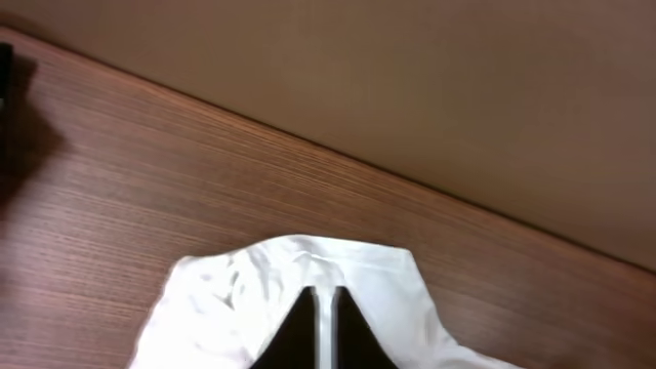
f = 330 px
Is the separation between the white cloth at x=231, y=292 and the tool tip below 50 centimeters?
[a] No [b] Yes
b
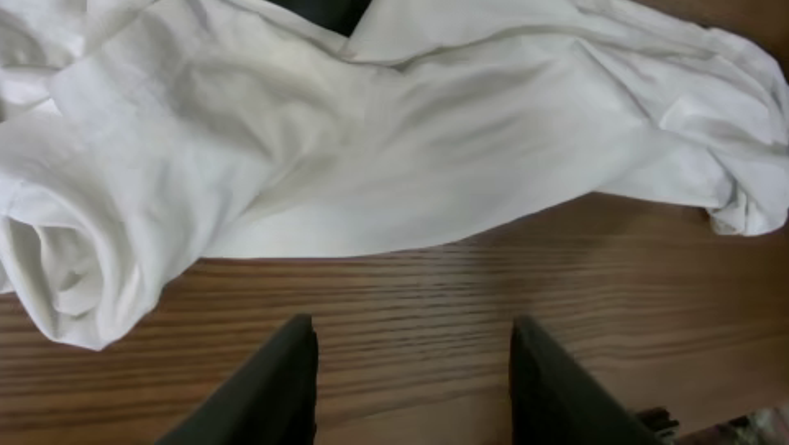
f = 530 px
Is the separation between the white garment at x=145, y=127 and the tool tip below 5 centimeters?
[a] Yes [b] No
b
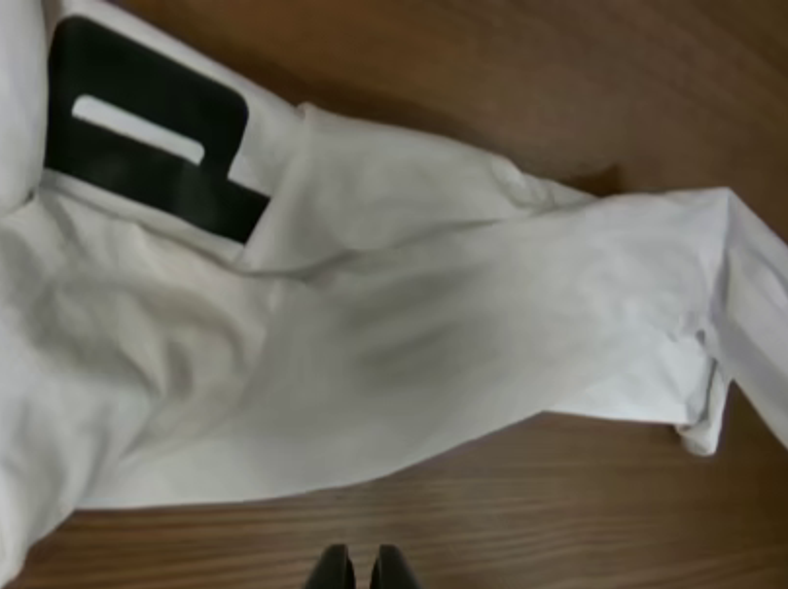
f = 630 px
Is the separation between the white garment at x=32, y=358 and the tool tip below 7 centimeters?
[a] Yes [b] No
b
